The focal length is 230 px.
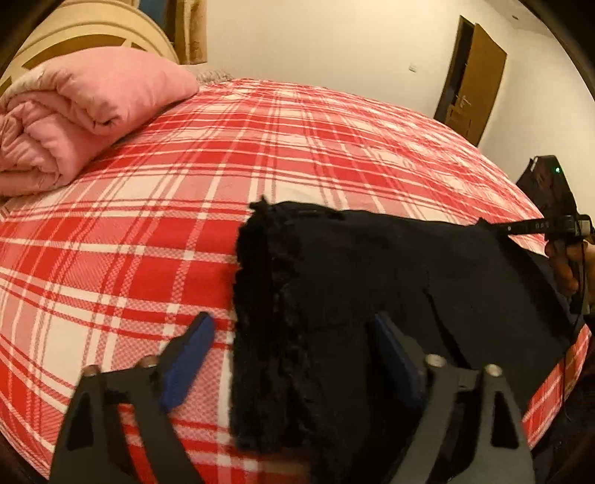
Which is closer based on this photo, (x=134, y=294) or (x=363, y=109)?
(x=134, y=294)

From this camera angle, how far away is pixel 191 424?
7.7cm

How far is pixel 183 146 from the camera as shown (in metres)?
0.255

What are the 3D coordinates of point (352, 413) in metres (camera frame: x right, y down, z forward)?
(0.026, 0.066, 0.076)

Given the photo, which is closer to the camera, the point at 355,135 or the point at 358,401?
the point at 358,401

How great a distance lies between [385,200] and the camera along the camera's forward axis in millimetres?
225

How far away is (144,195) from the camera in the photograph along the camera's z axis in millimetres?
176

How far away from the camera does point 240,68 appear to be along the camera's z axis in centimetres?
147.4

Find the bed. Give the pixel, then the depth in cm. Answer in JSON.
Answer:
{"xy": [186, 209], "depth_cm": 17.0}

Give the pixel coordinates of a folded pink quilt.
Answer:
(74,112)

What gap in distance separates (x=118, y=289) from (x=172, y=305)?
43 millimetres

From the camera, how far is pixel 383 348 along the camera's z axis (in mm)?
90

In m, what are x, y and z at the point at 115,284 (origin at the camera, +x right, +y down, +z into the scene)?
(-0.115, 0.020, 0.116)

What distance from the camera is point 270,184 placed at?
211 mm

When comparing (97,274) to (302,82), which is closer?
(97,274)

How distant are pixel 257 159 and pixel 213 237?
0.132 m

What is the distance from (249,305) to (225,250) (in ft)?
0.172

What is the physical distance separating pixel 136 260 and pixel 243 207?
0.095 meters

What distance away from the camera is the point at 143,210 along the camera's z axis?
163mm
